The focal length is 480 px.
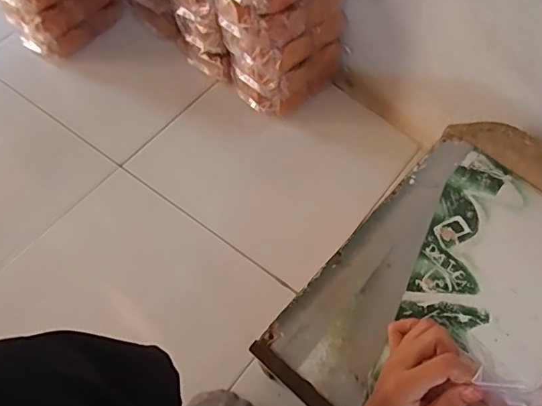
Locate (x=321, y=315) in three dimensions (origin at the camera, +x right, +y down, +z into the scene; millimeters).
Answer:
(62, 134, 558)

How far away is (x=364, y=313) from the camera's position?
0.55 meters

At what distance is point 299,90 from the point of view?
0.88 m

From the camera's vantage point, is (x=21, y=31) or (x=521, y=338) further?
(x=21, y=31)

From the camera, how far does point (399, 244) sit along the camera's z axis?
0.58m

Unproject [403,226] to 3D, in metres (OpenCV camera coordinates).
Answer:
(0.172, 0.031, 0.592)

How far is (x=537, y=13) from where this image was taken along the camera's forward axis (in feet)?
1.72

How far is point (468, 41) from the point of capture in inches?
25.29

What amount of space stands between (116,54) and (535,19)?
0.80 meters

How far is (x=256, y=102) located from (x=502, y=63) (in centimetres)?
43.5

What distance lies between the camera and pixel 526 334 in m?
0.52

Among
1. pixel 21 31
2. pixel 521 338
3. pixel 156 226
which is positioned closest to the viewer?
pixel 521 338

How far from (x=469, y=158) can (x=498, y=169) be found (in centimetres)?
4.0

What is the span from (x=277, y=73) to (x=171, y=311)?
458mm

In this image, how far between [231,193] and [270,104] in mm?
179

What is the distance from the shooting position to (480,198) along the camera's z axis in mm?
595

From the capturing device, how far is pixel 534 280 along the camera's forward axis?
544 millimetres

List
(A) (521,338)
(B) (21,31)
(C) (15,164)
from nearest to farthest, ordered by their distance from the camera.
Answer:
(A) (521,338)
(B) (21,31)
(C) (15,164)

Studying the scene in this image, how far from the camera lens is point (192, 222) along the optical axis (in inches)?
35.39

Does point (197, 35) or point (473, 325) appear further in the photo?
point (197, 35)

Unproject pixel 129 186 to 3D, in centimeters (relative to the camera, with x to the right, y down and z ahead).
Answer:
(-23.5, -2.6, 87.2)

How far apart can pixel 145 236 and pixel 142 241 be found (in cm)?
1.1

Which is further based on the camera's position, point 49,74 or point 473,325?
point 49,74
